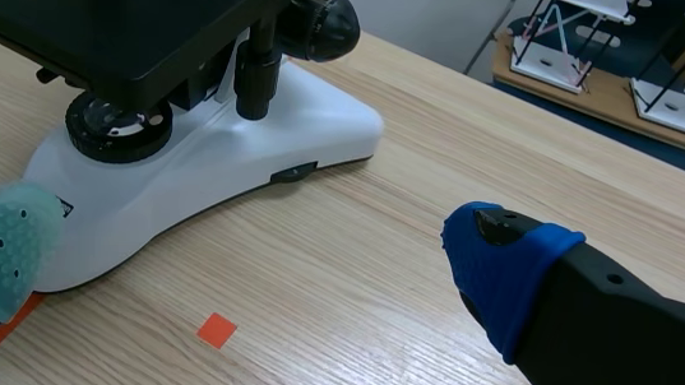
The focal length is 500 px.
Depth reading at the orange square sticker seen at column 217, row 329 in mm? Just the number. 328
